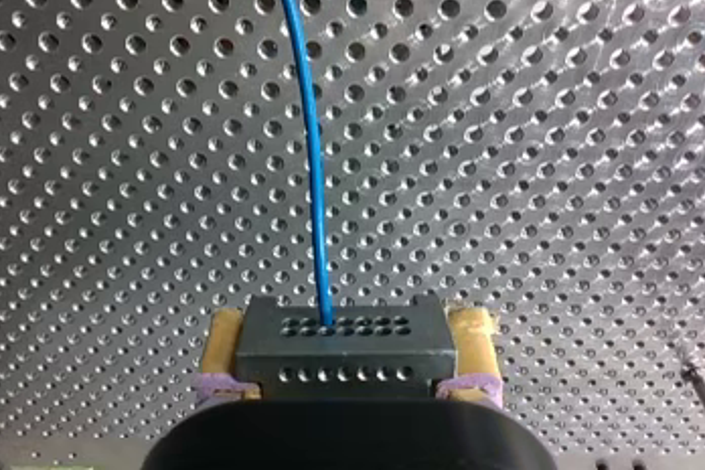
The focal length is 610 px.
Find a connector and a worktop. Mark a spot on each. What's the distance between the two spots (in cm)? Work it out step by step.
Connector: pixel (341, 343), depth ≈ 11.3 cm
Worktop: pixel (63, 187), depth ≈ 32.9 cm
Offset in the image plane ≈ 15.7 cm
Depth offset = 32.9 − 11.3 = 21.6 cm
Total distance = √(offset in the image plane² + depth offset²) = √(15.7² + 21.6²) = 26.7 cm
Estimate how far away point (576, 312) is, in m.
0.381
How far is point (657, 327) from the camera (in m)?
0.386
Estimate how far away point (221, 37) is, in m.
0.276
